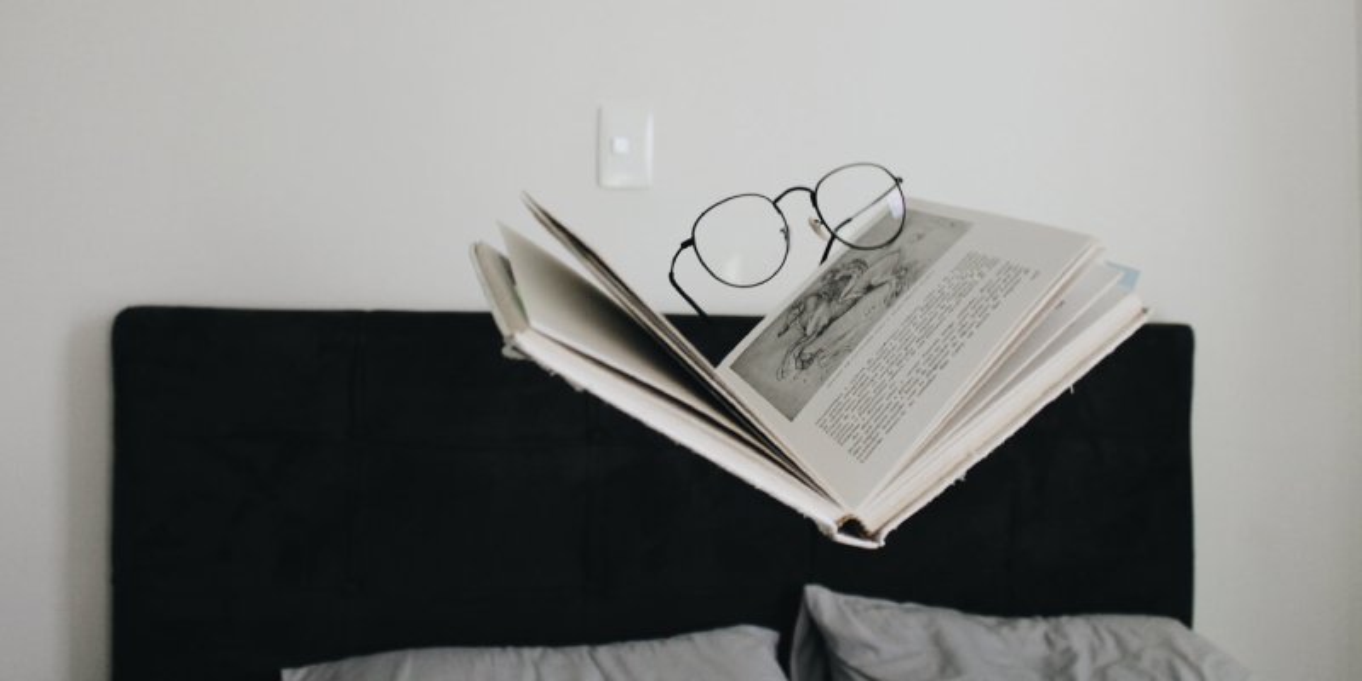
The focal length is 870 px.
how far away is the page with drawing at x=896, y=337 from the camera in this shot It's roughly 515 mm from the lens.
